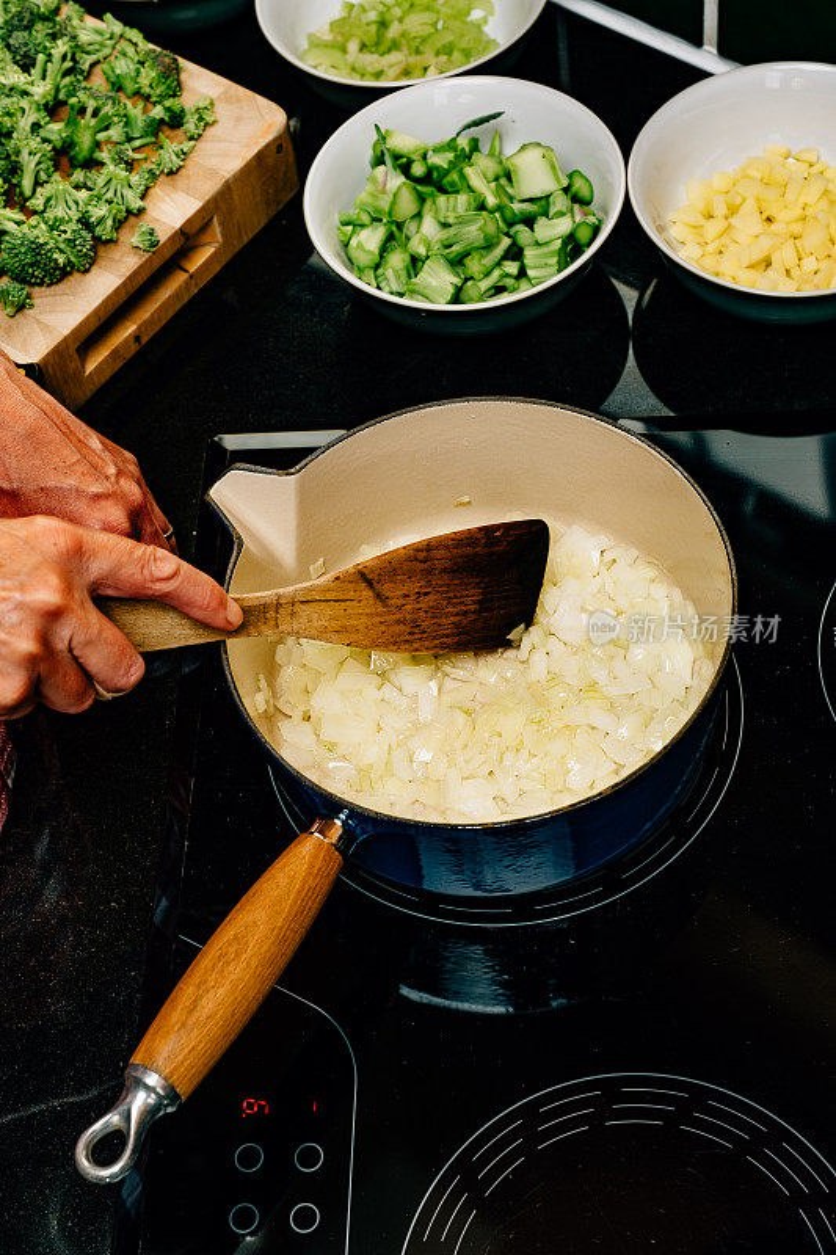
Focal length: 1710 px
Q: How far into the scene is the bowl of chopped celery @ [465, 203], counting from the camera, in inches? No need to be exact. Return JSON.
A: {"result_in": 31}
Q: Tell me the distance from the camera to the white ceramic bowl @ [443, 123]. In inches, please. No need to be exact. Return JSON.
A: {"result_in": 33}
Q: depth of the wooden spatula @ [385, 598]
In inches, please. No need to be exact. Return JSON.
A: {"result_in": 25}
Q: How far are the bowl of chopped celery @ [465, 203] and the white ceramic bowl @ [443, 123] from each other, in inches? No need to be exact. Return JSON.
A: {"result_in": 3}
